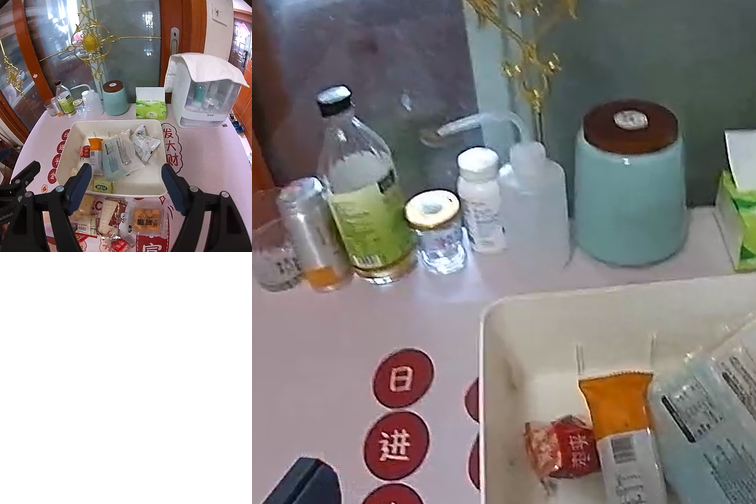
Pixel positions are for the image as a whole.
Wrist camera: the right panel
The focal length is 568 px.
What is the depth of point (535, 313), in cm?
41.5
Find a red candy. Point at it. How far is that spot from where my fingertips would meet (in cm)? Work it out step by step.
Where the fingertips would meet: pixel (557, 456), depth ≈ 13.1 cm
Red candy: pixel (559, 446), depth ≈ 37.9 cm
Ahead = object depth - fingertip depth = 37.9 - 13.1 = 24.8 cm
Right of the fingertips ≈ 0.1 cm
Down from the fingertips ≈ 5.9 cm
Straight-line distance = √(ahead² + right² + down²) = √(24.8² + 0.1² + 5.9²) = 25.5 cm
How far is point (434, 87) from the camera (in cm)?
52.4
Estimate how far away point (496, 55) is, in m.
0.507
